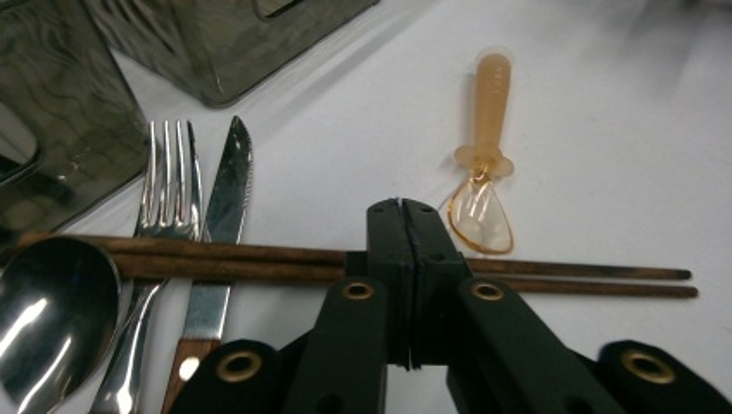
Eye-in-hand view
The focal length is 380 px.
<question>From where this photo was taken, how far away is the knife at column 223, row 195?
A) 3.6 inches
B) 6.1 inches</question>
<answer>B</answer>
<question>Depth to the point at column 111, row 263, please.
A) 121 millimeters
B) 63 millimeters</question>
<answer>A</answer>
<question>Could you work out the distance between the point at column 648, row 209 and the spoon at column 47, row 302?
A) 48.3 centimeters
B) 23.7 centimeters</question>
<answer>B</answer>
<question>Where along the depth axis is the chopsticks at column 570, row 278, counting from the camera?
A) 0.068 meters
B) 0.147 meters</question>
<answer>B</answer>
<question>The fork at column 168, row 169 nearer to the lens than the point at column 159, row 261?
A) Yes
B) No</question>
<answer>B</answer>
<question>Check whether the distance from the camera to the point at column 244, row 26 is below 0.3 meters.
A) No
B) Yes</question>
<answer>B</answer>
